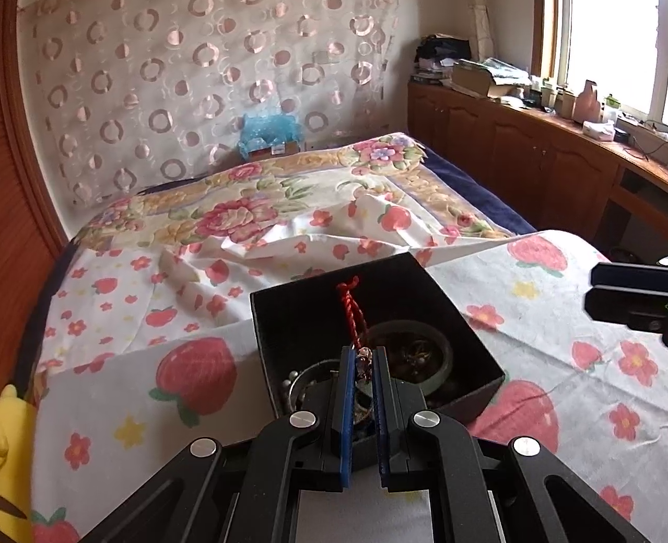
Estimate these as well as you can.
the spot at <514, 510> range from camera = 4.8 cm
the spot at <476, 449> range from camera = 6.4 cm
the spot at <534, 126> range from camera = 114.6 cm
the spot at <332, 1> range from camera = 141.2 cm
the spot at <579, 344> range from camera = 22.4 cm
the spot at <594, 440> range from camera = 15.5 cm
